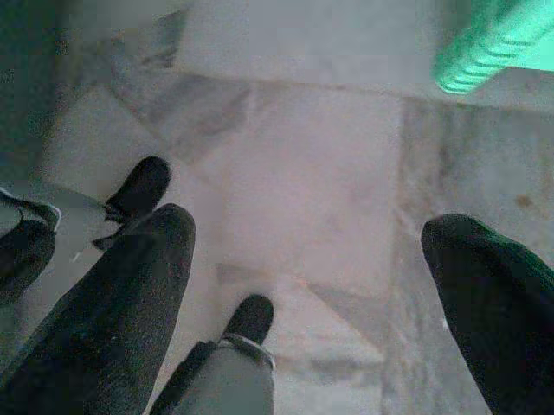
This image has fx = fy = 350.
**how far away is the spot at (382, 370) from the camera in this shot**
I'd estimate 63.1 centimeters.

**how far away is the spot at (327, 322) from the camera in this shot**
I'd estimate 63.4 centimeters.

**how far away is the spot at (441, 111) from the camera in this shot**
I'd estimate 63.3 centimeters.

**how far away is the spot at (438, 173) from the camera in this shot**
I'd estimate 63.5 centimeters.

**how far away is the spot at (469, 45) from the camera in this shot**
I'd estimate 51.2 centimeters.

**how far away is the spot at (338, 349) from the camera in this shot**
I'd estimate 63.3 centimeters.

